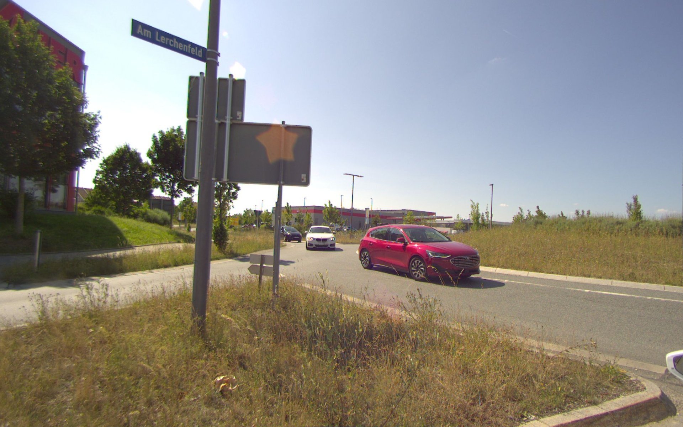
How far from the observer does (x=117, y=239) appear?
17.1m

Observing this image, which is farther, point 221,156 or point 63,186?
point 63,186

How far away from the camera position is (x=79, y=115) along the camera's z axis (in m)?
15.3

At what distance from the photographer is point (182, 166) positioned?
17.3ft

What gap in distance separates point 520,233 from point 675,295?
8.16 m

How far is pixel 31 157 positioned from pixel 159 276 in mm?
8762

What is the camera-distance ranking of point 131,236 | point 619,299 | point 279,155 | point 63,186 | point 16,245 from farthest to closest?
point 63,186 → point 131,236 → point 16,245 → point 619,299 → point 279,155

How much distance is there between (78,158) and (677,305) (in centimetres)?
1919

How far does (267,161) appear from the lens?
5348mm

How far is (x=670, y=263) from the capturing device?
10.7 m

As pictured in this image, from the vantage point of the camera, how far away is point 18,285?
24.8ft

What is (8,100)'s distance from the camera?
1225 cm

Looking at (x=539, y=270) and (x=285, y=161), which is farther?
(x=539, y=270)

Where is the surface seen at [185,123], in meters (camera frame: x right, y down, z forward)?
(-2.39, -1.35, 5.29)

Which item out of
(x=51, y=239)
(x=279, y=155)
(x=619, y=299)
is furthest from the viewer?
(x=51, y=239)

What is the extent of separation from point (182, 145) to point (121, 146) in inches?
1735

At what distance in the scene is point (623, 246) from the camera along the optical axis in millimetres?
11967

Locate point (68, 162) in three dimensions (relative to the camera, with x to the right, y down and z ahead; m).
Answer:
(-10.80, -2.00, 13.72)

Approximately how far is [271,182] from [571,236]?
45.4ft

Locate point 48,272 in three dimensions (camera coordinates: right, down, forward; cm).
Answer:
(-741, 136, 878)

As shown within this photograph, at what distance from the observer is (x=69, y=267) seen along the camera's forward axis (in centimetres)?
926

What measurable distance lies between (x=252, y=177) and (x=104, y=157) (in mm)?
45836

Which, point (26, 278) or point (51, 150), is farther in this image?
point (51, 150)
